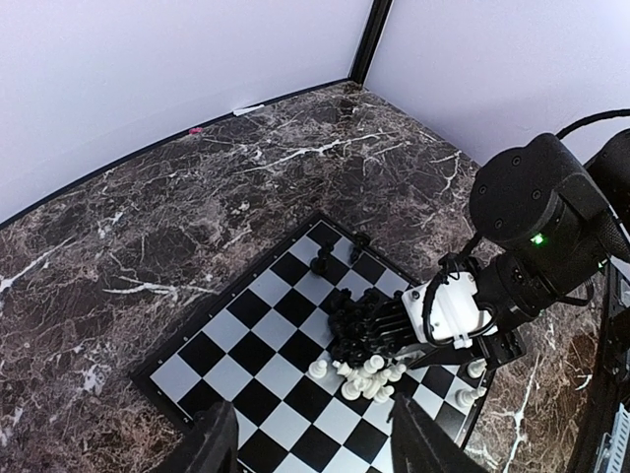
Measured sideways from the fingers, the position of the white pawn at column 465, row 396 is 154 mm right.
The forward distance from the fingertips along the gripper's axis to the white pawn at column 465, row 396 is 135 mm.
